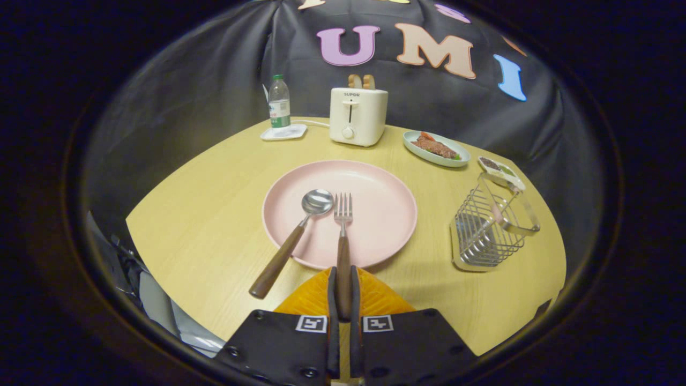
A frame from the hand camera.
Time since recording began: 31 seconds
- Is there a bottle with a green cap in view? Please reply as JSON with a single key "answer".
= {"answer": "yes"}
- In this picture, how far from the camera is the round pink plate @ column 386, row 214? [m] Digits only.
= 0.239
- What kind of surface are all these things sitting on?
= They are on a light wooden table with a dark cloth hanging behind it.
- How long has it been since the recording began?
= It has been 31 seconds since the recording began.
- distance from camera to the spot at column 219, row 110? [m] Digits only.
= 0.552
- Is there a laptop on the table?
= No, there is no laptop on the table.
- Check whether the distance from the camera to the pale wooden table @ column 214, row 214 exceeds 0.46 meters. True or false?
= false
